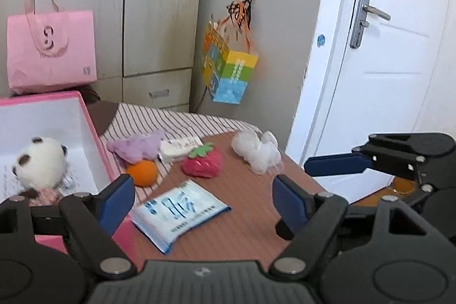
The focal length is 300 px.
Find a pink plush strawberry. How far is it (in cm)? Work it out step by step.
Pixel: (202, 162)
Endpoints: (189, 175), (218, 150)
Apparent span = √((218 - 189)² + (175 - 150)²) = 38 px
Real span ≈ 6.3 cm
Depth = focal length · real span / apparent span = 300 · 6.3 / 38 = 49.7 cm
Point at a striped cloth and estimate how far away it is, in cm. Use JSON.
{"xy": [132, 120], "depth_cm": 63.4}
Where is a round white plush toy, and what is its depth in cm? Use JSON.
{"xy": [39, 167], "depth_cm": 35.5}
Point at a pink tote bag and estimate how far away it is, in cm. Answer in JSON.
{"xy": [50, 47], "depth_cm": 89.4}
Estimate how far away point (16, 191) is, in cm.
37.2
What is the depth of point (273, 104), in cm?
95.3
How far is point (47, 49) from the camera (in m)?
0.889
